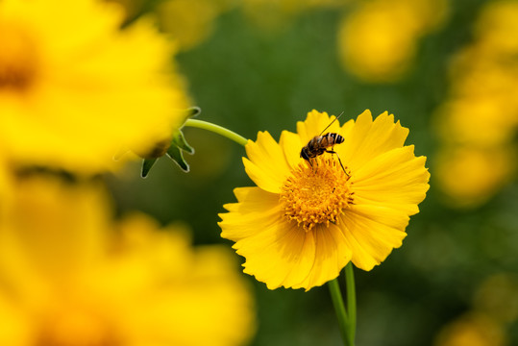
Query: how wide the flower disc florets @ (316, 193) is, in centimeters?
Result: Approximately 2 centimeters.
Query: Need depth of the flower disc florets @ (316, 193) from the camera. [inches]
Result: Close to 11 inches.
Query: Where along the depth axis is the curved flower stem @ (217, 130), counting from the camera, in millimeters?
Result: 234 millimeters or so.
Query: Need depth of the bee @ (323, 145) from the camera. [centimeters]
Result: It's roughly 28 centimeters from the lens.
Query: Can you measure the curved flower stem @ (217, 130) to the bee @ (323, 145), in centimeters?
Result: It's about 5 centimeters.
